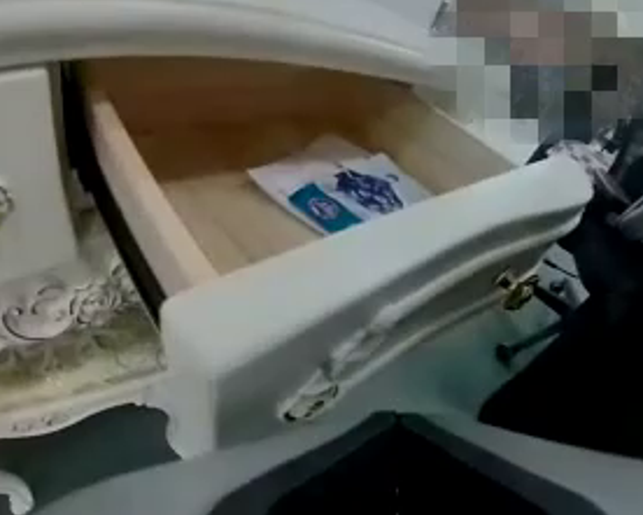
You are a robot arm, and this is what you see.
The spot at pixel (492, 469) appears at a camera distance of 2.7 inches.
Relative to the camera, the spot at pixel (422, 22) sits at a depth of 32.3 inches.
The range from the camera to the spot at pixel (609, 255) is 32.8 inches.
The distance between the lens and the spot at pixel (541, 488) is 2.3 inches.
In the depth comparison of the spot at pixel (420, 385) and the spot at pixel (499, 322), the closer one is the spot at pixel (420, 385).
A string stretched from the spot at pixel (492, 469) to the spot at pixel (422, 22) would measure 41.3 inches.
